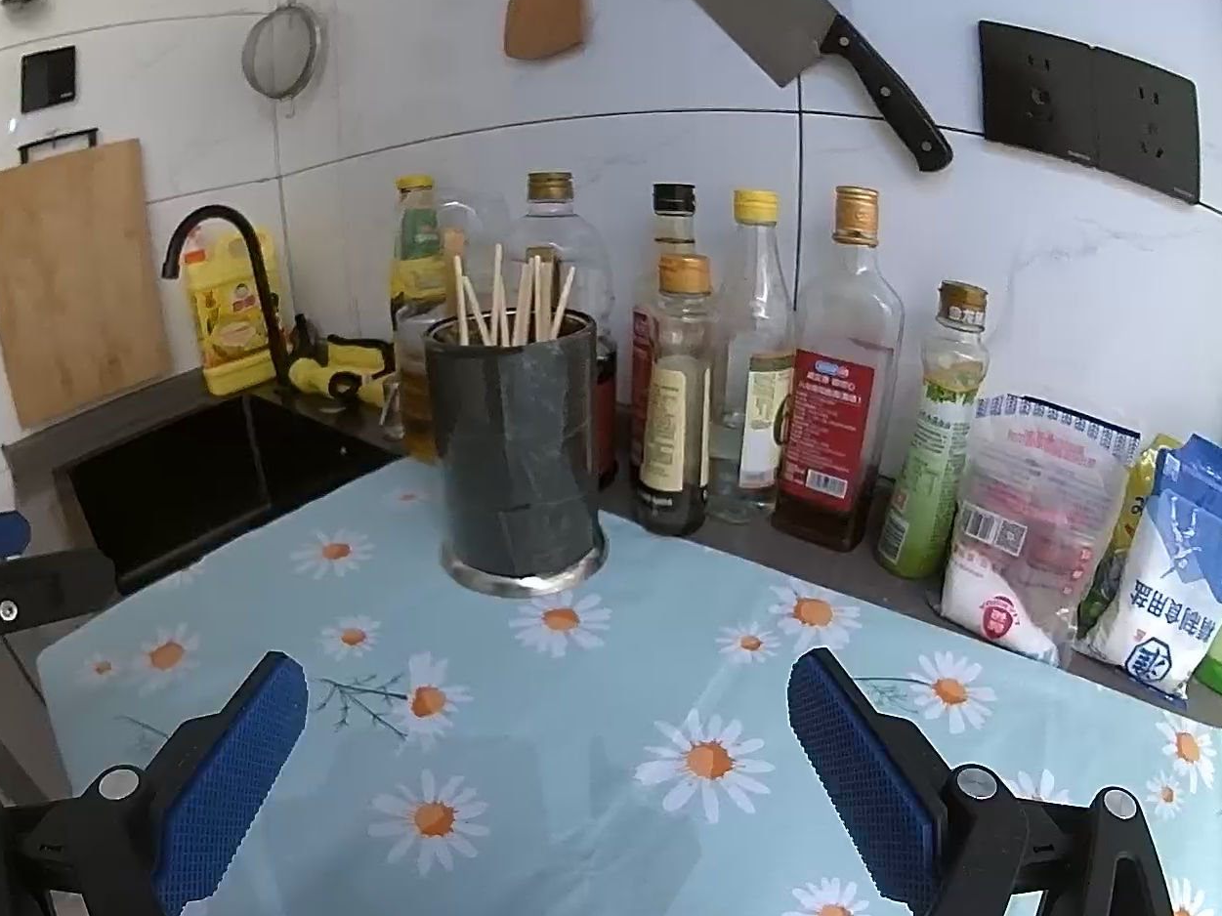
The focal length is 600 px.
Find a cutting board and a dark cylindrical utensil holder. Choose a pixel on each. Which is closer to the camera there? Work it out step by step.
Cutting board: pixel (65, 232), depth ~ 56.7 cm
Dark cylindrical utensil holder: pixel (511, 409), depth ~ 33.3 cm
Comparison: 33.3 < 56.7
Closer: dark cylindrical utensil holder
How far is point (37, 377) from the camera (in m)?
0.596
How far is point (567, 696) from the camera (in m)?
0.309
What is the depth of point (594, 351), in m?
0.354
